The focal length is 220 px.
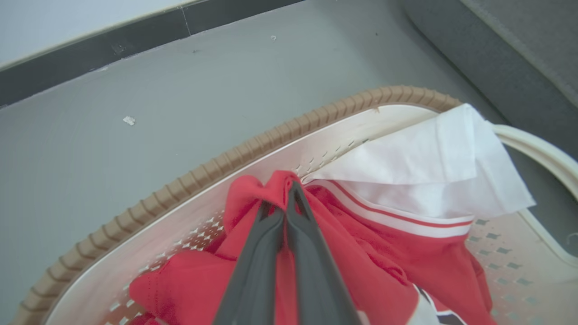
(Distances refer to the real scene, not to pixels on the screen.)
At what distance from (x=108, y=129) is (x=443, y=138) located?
349 millimetres

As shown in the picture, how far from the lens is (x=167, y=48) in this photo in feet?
1.053

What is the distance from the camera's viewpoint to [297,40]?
1.158ft

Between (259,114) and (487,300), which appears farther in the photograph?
(259,114)

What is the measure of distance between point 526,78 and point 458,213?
208 mm

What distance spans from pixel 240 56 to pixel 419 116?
0.896 feet

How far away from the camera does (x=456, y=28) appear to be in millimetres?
268

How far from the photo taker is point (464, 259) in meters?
0.154

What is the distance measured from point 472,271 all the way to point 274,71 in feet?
1.030

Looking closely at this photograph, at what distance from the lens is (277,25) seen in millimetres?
360

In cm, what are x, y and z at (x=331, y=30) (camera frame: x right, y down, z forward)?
(7.4, -21.8, 36.9)

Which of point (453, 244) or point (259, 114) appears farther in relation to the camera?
point (259, 114)

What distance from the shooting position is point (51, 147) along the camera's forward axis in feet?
0.821

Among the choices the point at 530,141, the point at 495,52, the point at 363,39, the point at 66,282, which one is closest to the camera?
the point at 66,282

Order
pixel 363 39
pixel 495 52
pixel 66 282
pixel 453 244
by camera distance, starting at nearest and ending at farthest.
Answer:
pixel 66 282 < pixel 453 244 < pixel 495 52 < pixel 363 39

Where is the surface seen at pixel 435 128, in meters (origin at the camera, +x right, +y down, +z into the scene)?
(0.092, -0.018, 0.135)

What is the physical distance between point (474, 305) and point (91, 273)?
0.724 ft

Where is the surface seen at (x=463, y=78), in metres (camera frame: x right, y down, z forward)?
(0.293, -0.134, 0.353)

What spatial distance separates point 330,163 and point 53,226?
0.295 m

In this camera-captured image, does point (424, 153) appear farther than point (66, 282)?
Yes

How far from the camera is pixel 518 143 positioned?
12.0cm

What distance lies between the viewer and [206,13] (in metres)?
0.316

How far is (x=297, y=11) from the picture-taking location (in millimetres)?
377
